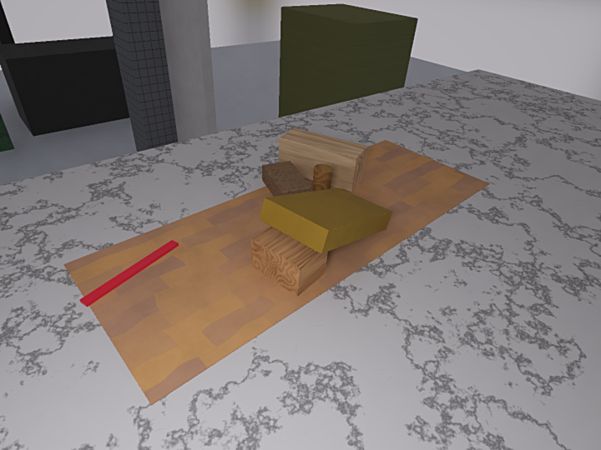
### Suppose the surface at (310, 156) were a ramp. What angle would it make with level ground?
About 90 deg

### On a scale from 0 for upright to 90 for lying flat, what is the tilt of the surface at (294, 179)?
About 90 deg

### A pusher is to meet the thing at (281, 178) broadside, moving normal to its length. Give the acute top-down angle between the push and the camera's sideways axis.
About 26 deg

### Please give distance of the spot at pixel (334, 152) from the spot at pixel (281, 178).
About 4.0 inches

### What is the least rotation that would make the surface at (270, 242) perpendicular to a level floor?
About 90 deg

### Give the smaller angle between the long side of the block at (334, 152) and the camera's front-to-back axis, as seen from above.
About 65 deg

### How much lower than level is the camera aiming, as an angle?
About 36 deg

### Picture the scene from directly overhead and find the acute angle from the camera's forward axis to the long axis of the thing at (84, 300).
About 30 deg

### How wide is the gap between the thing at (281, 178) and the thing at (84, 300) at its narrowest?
About 6.9 inches

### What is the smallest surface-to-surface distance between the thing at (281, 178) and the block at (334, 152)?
About 0.3 inches

